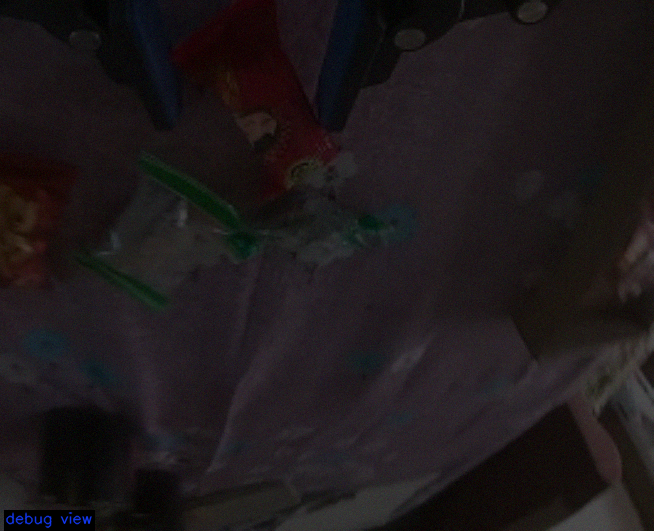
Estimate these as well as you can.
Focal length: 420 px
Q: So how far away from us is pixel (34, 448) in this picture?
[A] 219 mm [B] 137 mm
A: A
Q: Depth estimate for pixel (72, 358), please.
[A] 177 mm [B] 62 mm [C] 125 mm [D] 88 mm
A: A
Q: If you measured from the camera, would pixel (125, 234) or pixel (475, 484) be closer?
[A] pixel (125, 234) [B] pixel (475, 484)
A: A
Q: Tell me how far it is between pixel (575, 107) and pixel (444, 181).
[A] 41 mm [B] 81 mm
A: B
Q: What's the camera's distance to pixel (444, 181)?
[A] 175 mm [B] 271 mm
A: A
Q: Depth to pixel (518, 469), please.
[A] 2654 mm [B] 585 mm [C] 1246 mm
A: C
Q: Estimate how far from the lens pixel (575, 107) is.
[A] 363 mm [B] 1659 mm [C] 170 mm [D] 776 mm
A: C
